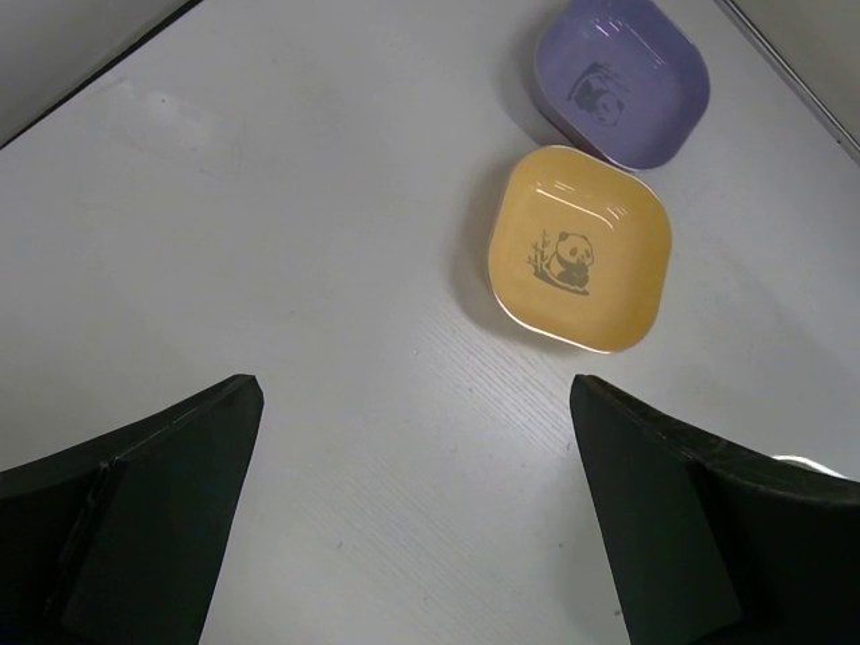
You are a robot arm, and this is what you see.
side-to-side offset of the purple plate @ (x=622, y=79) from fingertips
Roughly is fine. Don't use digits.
right by seventeen centimetres
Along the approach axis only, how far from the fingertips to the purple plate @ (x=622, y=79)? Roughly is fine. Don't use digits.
thirty-seven centimetres
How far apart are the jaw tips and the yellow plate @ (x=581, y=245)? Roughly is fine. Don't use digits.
thirty-one centimetres
